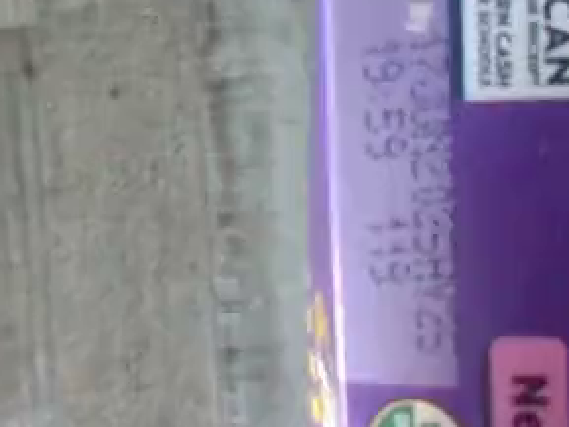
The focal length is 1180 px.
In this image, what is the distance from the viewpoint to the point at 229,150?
17.02 inches

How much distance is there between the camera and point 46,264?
1.433 feet

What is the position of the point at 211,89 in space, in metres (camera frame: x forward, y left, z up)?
(0.430, 0.027, 0.045)

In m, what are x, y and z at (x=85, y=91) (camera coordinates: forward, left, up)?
(0.429, 0.073, 0.045)

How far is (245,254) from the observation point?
437 mm

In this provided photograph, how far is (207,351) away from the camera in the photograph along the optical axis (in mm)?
441

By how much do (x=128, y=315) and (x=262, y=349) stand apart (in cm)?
5.1

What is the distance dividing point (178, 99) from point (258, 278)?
7.2 centimetres

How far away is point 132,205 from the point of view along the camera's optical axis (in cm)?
43.4

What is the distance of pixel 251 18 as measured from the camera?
1.401 ft

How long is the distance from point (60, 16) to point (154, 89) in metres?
0.043

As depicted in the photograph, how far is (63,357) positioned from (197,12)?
5.39 inches

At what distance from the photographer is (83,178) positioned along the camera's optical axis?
1.421ft

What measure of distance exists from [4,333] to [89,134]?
0.081 m

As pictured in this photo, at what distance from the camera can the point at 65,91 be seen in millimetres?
429

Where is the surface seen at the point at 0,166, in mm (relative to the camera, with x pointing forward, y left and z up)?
(432, 104, 17)

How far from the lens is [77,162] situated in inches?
17.02
